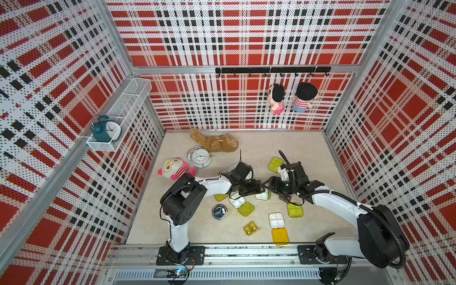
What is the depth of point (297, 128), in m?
1.262
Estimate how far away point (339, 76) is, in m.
0.958
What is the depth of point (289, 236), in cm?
79.5
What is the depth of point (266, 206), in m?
0.909
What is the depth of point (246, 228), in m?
0.821
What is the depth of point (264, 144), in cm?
116.0
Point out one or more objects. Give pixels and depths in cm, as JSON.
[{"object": "teal alarm clock", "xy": [111, 130], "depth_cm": 66.0}, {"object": "yellow pillbox open", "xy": [277, 223], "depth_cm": 83.5}, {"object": "white wire shelf basket", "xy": [124, 111], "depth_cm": 81.0}, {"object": "silver alarm clock", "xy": [200, 157], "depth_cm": 104.7}, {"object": "black hook rail", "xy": [311, 70], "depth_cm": 89.9}, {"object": "doll with pink striped shirt", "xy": [276, 93], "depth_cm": 97.1}]
